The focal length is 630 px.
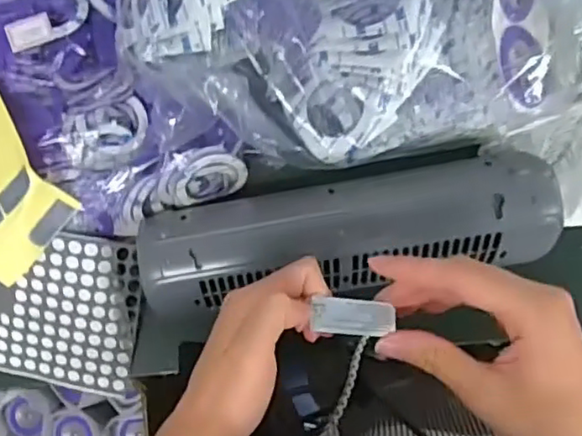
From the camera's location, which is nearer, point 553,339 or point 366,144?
point 553,339

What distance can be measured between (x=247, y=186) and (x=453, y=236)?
0.558ft

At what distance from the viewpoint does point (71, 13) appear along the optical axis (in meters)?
0.509

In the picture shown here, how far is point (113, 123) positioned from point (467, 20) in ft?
0.931

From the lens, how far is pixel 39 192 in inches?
18.48

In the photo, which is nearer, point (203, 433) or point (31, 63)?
point (203, 433)

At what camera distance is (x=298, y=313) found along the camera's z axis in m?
0.328

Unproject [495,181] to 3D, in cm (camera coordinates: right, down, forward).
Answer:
(14.4, -2.4, 48.7)

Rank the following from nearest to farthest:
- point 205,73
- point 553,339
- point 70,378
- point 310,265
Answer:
point 553,339
point 310,265
point 205,73
point 70,378

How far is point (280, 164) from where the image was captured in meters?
0.520

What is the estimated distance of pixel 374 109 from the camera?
48.6 centimetres

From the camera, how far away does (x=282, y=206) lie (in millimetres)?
509

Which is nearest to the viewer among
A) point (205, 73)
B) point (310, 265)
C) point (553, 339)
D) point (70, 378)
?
point (553, 339)

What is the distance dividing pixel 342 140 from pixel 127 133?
179mm

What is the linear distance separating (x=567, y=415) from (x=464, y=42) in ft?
0.993

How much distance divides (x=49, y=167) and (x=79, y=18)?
4.81 inches

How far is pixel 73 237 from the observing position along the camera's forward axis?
50.2 centimetres

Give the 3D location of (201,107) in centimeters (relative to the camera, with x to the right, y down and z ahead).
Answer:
(-6.9, -8.3, 48.3)

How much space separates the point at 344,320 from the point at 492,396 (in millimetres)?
80

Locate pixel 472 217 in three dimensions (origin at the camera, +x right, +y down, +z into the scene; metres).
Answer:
(0.126, 0.001, 0.476)

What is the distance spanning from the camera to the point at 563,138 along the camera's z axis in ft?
1.773

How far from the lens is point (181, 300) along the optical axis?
1.600ft

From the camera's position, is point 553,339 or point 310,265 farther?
point 310,265
